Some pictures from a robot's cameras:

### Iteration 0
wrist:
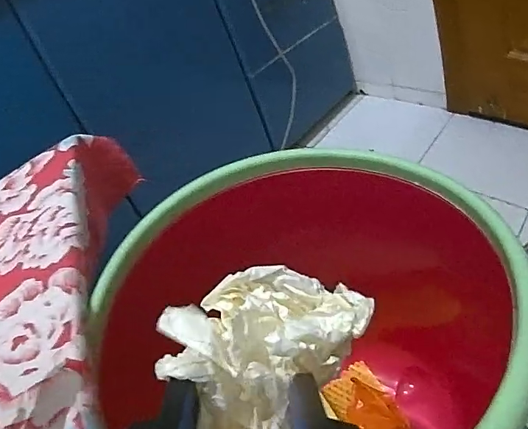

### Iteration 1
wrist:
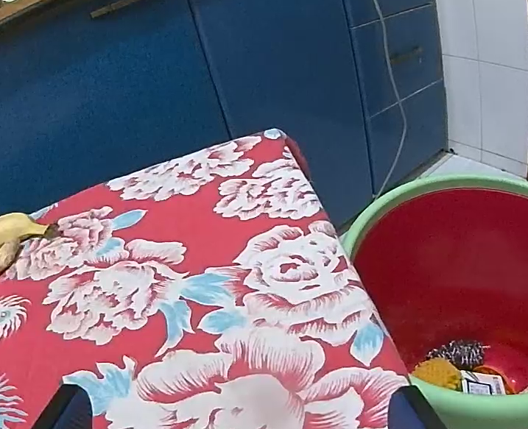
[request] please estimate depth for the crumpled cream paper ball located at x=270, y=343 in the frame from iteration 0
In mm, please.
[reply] 121 mm.
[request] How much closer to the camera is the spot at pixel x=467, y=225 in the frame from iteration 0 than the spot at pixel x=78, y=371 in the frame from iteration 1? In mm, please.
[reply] 51 mm.
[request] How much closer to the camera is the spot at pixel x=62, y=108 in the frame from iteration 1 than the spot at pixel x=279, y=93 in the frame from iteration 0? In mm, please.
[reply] 427 mm.
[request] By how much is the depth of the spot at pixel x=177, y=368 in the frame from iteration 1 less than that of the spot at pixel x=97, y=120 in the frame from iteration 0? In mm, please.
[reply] 498 mm.
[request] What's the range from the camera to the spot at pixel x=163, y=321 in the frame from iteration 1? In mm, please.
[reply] 302 mm.
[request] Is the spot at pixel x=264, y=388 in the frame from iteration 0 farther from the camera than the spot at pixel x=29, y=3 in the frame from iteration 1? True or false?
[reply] False.
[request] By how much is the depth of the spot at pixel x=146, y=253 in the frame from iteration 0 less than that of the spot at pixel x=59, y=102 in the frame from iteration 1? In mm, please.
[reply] 371 mm.
